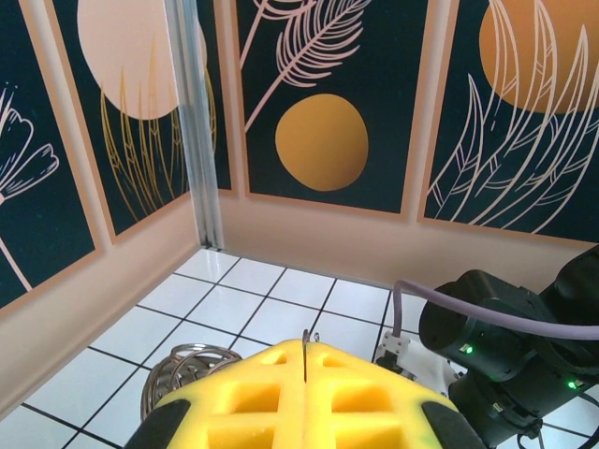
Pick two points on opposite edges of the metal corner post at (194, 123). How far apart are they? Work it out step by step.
Real span ~ 5.4 cm
Endpoints: (181, 125), (209, 122)
Apparent span = sqrt((209 - 181)**2 + (125 - 122)**2) = 28 px
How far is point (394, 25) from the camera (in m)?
0.552
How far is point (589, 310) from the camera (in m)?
0.256
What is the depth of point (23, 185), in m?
0.454
